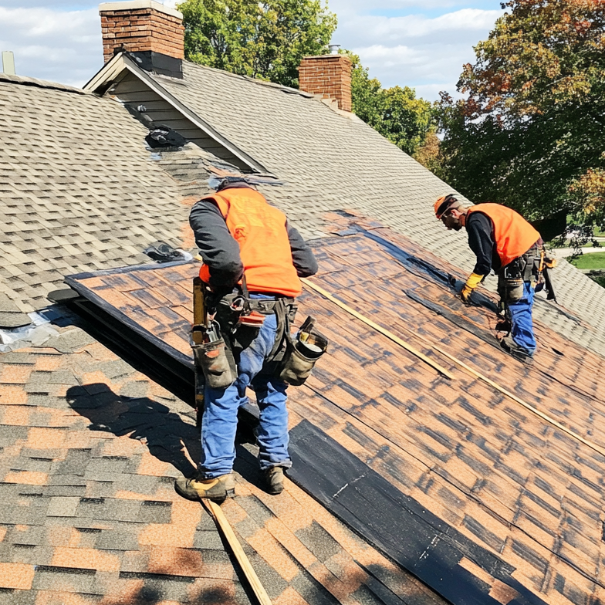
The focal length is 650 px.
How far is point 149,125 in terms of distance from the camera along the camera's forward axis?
10437 mm

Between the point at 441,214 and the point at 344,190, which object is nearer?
the point at 441,214

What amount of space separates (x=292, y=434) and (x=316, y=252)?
3.68 metres

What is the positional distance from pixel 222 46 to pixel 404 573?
46.3 metres

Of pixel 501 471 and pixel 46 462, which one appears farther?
pixel 501 471

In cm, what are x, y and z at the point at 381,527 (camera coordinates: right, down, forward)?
(43, 123, 355)

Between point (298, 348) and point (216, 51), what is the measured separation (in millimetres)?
44938

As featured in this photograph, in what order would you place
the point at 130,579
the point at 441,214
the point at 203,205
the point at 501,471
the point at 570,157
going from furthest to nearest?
1. the point at 570,157
2. the point at 441,214
3. the point at 501,471
4. the point at 203,205
5. the point at 130,579

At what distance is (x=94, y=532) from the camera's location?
3.21 m

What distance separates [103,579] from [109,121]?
8343 millimetres

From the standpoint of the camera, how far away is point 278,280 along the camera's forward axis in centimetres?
366

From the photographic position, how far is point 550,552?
13.1 feet

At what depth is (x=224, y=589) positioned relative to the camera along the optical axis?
2983mm

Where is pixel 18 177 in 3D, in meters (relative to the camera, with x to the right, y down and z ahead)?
(-2.96, -1.31, 6.81)

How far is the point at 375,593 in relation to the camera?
10.2 feet

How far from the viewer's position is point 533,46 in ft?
65.7

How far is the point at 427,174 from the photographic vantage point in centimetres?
1891

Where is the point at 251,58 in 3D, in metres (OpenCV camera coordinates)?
(-3.37, -16.03, 43.12)

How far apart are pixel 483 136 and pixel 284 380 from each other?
22.4 meters

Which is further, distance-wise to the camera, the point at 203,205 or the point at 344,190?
the point at 344,190

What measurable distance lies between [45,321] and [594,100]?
19504mm

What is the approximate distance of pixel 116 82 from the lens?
10.8 m

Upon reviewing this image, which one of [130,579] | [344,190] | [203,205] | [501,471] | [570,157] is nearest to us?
[130,579]
